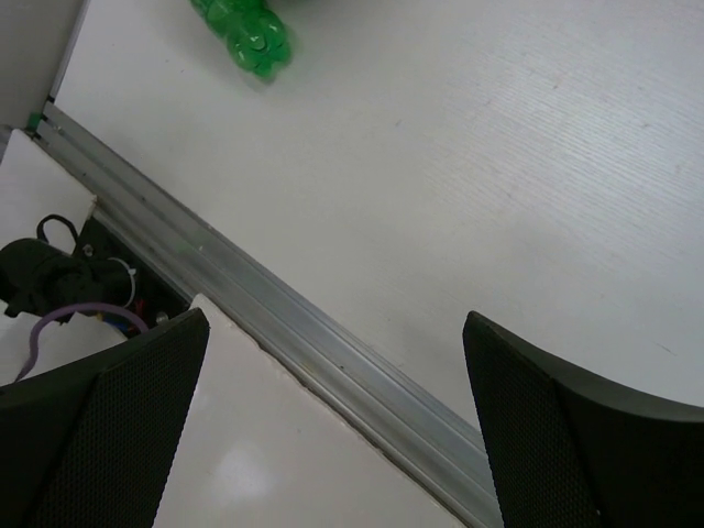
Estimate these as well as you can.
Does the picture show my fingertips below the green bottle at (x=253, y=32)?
Yes.
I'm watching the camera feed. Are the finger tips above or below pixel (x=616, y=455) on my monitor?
The finger tips appear above pixel (x=616, y=455) in the image.
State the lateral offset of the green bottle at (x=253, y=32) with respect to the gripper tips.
The off-center distance of the green bottle at (x=253, y=32) from the gripper centerline is 9.0 centimetres to the left.
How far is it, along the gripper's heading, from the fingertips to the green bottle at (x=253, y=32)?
To be level with the green bottle at (x=253, y=32), the gripper must still advance 35.1 centimetres.
